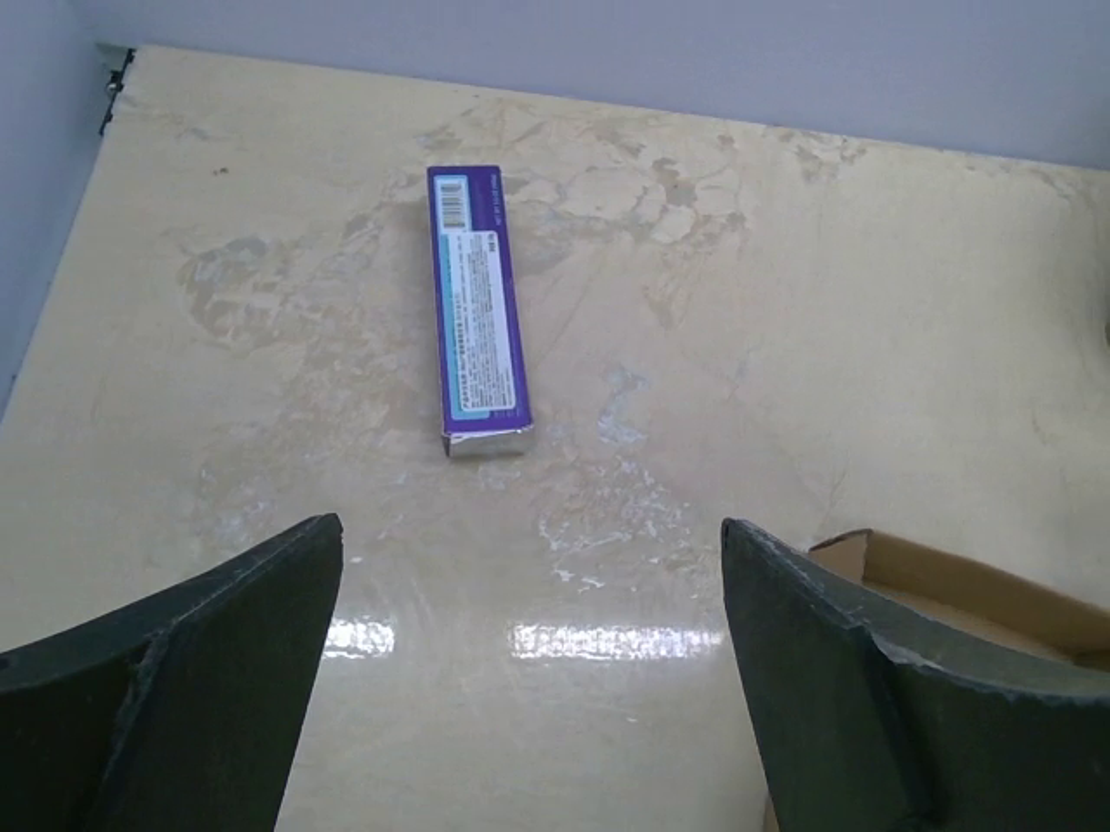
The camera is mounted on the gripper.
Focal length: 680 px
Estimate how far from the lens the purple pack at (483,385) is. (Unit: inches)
14.8 inches.
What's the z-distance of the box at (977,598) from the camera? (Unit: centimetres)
38.8 centimetres.
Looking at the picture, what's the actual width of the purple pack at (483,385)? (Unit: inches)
1.8 inches.
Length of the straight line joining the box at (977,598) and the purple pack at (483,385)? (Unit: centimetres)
31.0 centimetres.
